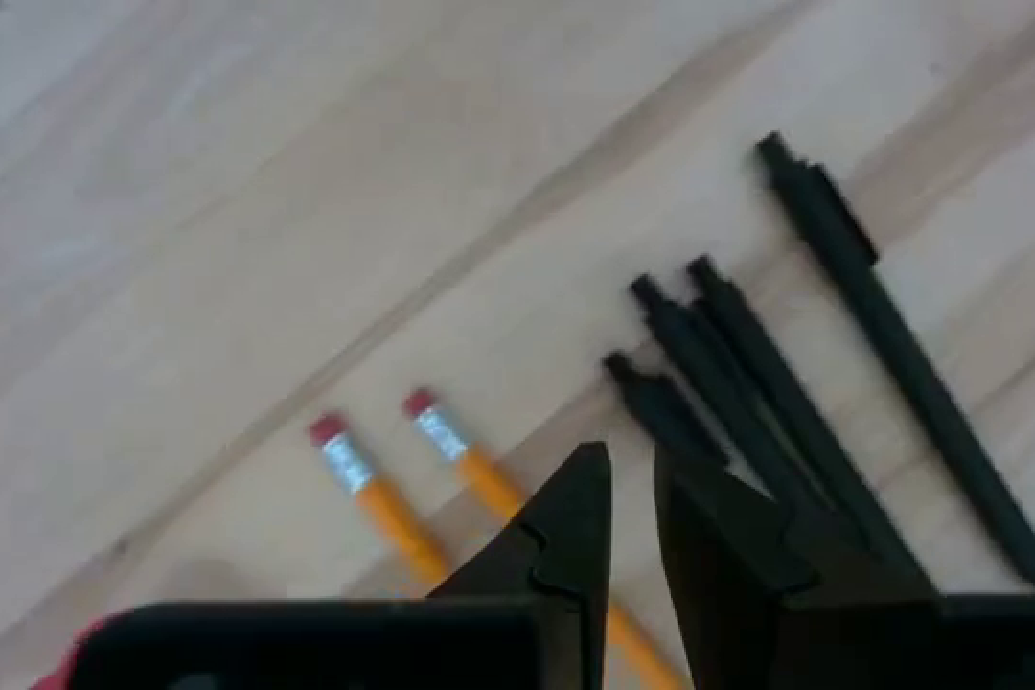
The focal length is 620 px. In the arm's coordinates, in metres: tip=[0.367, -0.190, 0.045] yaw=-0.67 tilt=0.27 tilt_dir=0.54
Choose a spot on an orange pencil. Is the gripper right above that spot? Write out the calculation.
Orange pencil: at (497, 491)
Spot straight below the gripper: (589, 405)
Gap right in the picture ≈ -0.024 m
Gap up in the picture ≈ -0.021 m
Picture right, in the arm's axes = (cos(yaw), sin(yaw)) = (cos(-0.67), sin(-0.67)) = (0.784, -0.621)
Picture up, in the arm's axes = (-sin(yaw), cos(yaw)) = (0.621, 0.784)
Move = gap right * picture right + gap up * picture up = -0.024 * (0.784, -0.621) + (-0.021) * (0.621, 0.784) = (-0.032, -0.002) m
New position = tip + move = (0.367, -0.190) + (-0.032, -0.002) = (0.335, -0.192) m
Length of the move = sqrt((-0.032)^2 + (-0.002)^2) = 0.032 m
Lined up (within 0.02 m)? 0.032 >= 0.02, so no
